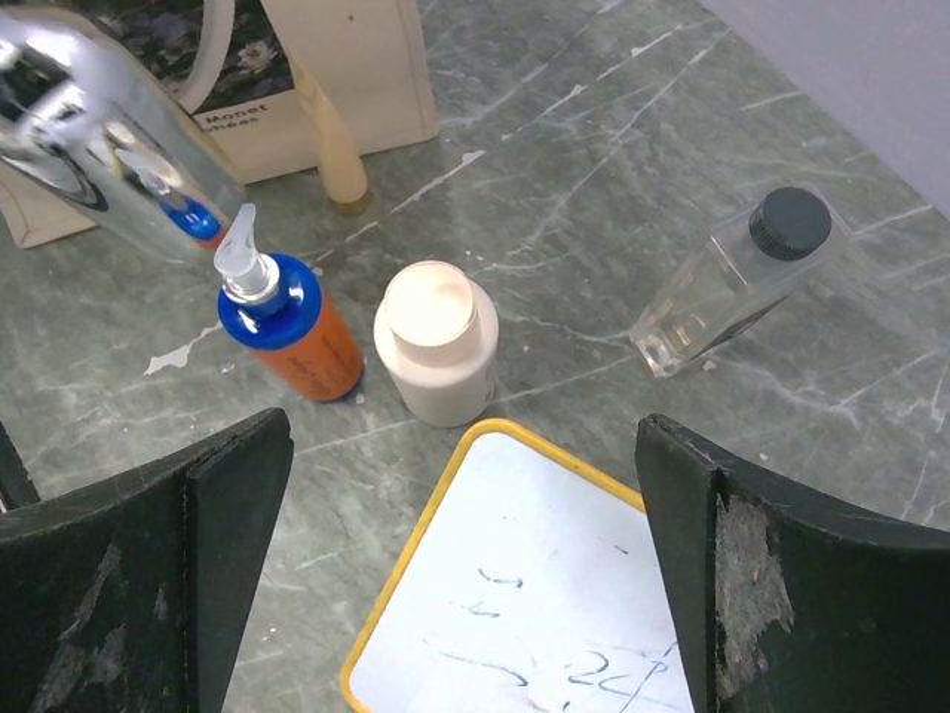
(1) Does the TCP fall short of the dark cap after 220 millimetres along its heading?
Solution: no
(2) The blue-and-orange bottle near [275, 308] sideways from the fingers: how far? Roughly is fine.
Solution: left by 106 millimetres
(3) What is the distance that the fingertips are from the whiteboard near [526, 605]? Roughly is fine.
Solution: 194 millimetres
